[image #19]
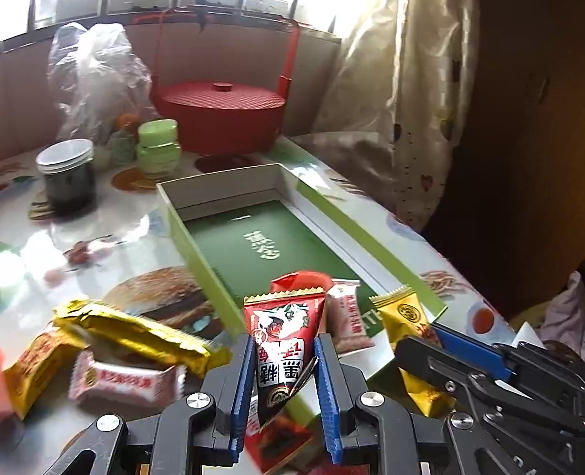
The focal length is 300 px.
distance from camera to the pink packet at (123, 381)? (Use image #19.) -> 137 millimetres.
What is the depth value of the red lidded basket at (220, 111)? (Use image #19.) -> 382 millimetres.
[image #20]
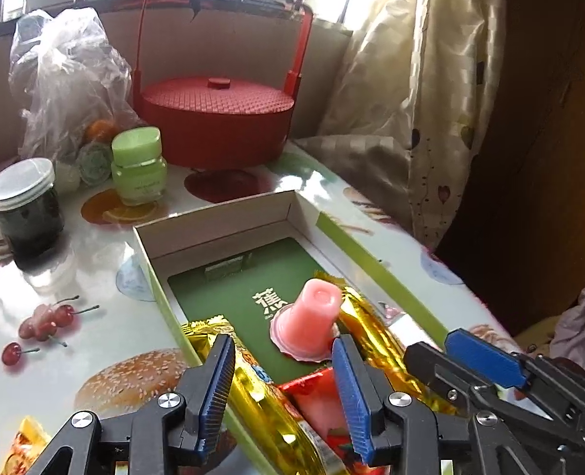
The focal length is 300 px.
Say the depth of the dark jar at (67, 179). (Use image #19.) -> 252 millimetres.
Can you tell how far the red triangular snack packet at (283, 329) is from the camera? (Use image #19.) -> 121 millimetres.
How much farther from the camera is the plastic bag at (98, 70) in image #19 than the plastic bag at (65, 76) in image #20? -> 80 millimetres.
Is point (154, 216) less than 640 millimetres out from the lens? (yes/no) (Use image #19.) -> Yes.
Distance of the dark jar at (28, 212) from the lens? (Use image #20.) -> 176 millimetres.
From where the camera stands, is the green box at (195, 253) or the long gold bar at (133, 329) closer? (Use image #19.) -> The long gold bar.
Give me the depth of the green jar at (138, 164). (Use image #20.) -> 242 millimetres.
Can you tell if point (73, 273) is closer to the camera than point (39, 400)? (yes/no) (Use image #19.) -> No.
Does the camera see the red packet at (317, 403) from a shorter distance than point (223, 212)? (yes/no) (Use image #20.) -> Yes.
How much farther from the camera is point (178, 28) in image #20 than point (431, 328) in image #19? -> 230 millimetres.
